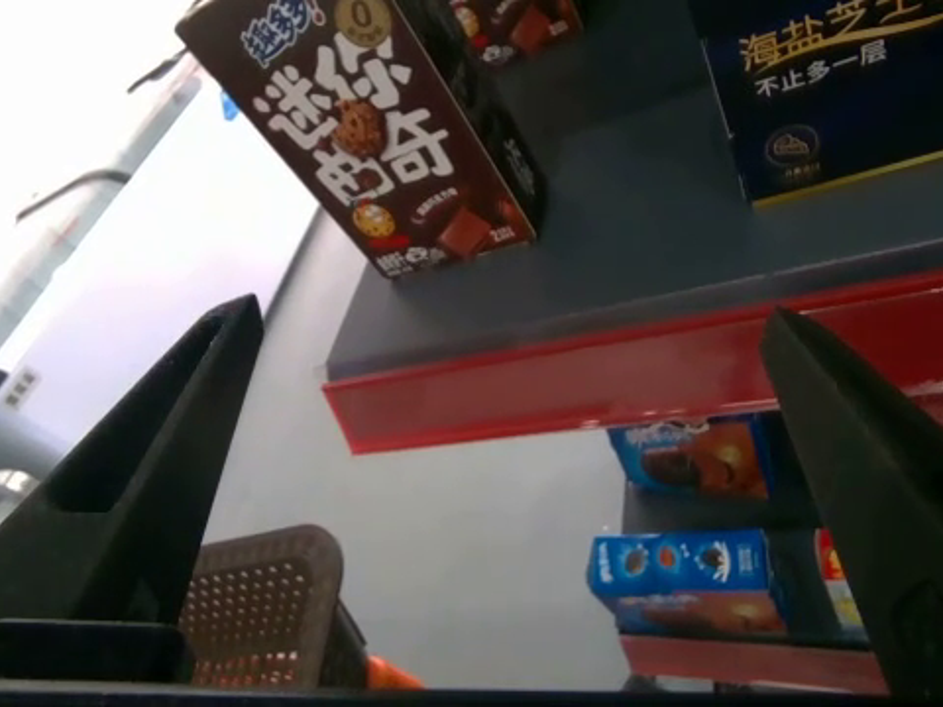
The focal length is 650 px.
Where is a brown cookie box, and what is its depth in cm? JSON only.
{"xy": [348, 75], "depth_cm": 24.4}
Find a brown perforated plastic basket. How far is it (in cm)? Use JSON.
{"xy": [270, 629], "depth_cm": 35.8}
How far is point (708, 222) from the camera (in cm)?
24.7
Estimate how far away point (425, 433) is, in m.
0.301
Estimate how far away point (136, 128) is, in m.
2.036
